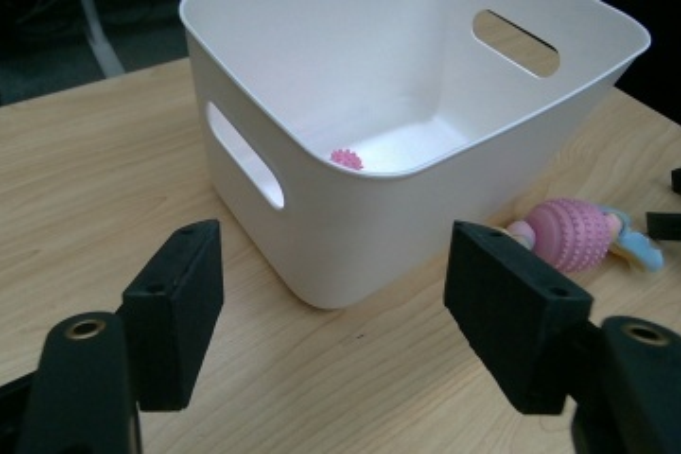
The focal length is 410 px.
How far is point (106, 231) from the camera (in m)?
0.308
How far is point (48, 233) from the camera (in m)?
0.302
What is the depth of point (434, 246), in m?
0.287
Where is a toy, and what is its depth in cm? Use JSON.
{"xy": [572, 231], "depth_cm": 28.2}
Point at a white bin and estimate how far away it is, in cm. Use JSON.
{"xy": [369, 76], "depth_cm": 38.7}
